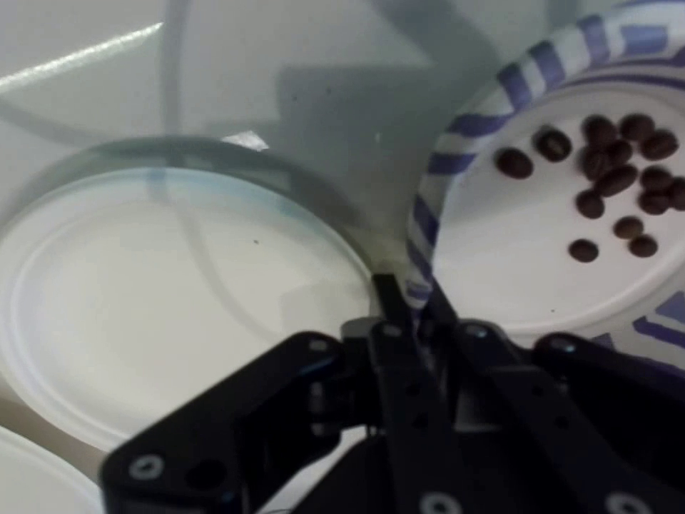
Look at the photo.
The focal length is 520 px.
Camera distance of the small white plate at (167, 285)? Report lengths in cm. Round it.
The camera is 19 cm from the small white plate at (167, 285).
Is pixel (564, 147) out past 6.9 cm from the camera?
yep
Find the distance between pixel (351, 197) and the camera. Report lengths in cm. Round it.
That's 17 cm.
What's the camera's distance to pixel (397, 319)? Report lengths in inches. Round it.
5 in from the camera.
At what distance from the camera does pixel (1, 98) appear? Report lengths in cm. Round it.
The depth is 15 cm.
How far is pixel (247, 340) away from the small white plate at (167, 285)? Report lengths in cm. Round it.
About 4 cm, straight-line.
